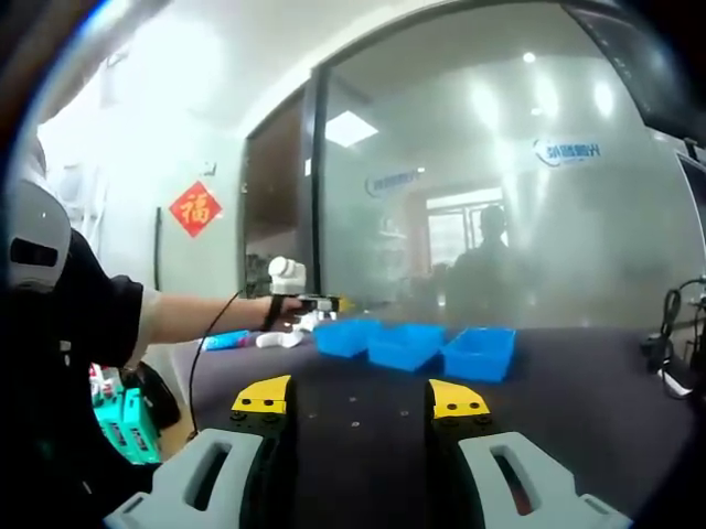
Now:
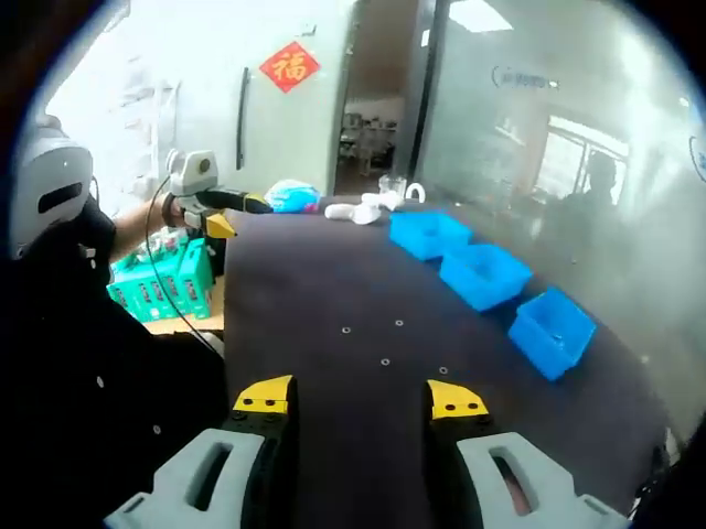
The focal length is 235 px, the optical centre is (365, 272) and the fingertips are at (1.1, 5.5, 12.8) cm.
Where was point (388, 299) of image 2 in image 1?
[336, 387]
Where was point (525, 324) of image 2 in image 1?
[457, 357]
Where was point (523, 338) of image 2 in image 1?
[459, 368]
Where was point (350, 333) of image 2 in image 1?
[316, 416]
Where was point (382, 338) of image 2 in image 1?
[344, 411]
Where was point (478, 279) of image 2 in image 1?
[403, 347]
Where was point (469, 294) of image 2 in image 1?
[400, 362]
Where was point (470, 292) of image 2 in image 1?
[400, 360]
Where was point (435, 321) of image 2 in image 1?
[380, 388]
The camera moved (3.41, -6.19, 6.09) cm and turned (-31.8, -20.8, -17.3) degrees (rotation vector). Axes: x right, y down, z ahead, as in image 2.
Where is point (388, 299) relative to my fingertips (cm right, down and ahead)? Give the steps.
Same point in image 1: (336, 387)
Lens distortion: too large to triangulate
Depth by eye ≈ 33.4 cm
Right of the camera = (x - centre x) × depth / focal length = (388 - 365) × 33.4 / 235 = 3.3 cm
Down from the camera = (y - centre y) × depth / focal length = (299 - 272) × 33.4 / 235 = 3.8 cm
From the fingertips = (right, down, depth) - fingertips = (3.3, 3.8, 33.4) - (1.1, 5.5, 12.8) = (2.2, -1.7, 20.6) cm
Is that point where the fingertips would close? no
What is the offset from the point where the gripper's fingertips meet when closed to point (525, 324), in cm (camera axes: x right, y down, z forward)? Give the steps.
Same point in image 1: (457, 357)
Lens distortion: large, but it mostly cancels out here
With the camera's turn undone = (457, 357) rotated by (31.8, 20.8, 17.3) degrees = (548, 268)
Disparity in y = 268 - 324 = -56 px
Pixels from centre = 268 - 272 = -4 px
Depth = (focal length × move down - pixels from centre × move ahead) / disparity = (235 × (-6.19) - (-4) × 6.09) / (-56) = (-1454.65 - (-24.36)) / (-56) = -1430.29 / (-56) = 25.5 cm
Right of the camera ≈ 21.4 cm
Down from the camera ≈ 7.0 cm
From the fingertips = (right, down, depth) - fingertips = (21.4, 7.0, 25.5) - (1.1, 5.5, 12.8) = (20.3, 1.5, 12.7) cm
Is that point where the fingertips would close? no
